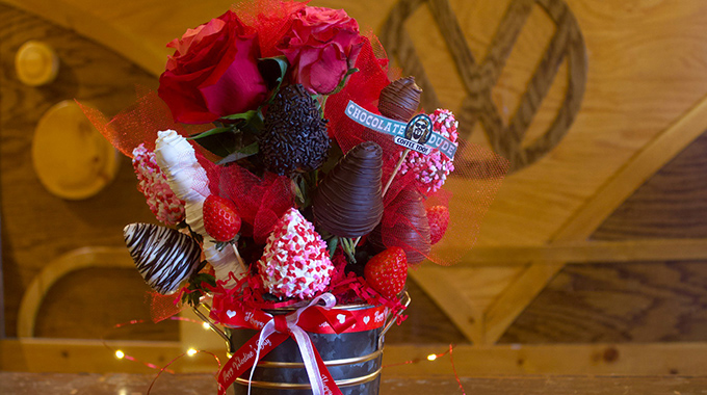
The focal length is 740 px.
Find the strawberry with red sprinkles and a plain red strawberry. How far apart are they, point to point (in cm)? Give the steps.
Strawberry with red sprinkles: pixel (294, 259), depth ≈ 40.1 cm
Plain red strawberry: pixel (387, 271), depth ≈ 42.3 cm
Difference across the image ≈ 5.2 cm
Depth difference = 42.3 - 40.1 = 2.2 cm
Straight-line distance = √(difference across the image² + depth difference²) = √(5.2² + 2.2²) = 5.6 cm
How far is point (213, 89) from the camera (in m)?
0.420
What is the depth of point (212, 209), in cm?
40.6
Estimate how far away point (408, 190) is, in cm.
46.7
